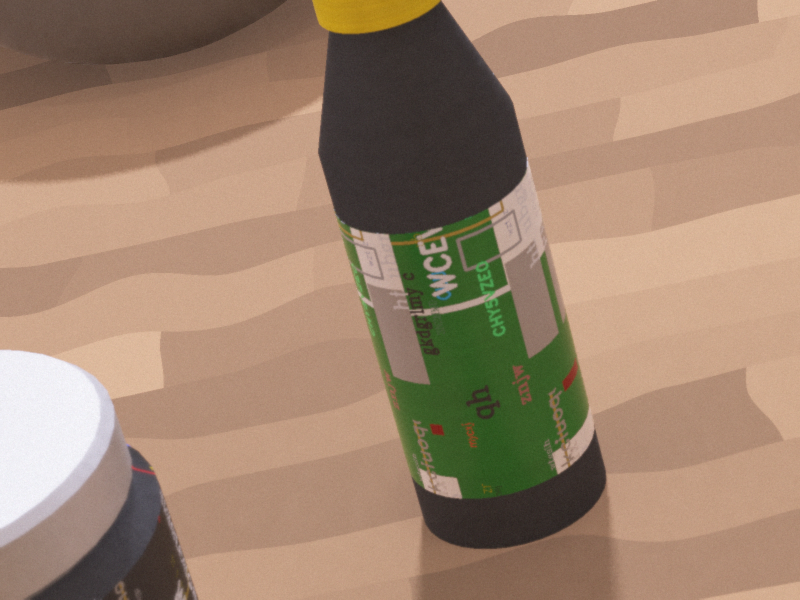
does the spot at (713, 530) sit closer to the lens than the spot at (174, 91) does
Yes
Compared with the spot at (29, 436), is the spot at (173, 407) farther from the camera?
Yes
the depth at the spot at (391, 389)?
72.8 centimetres
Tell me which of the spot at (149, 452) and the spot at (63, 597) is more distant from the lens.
The spot at (149, 452)
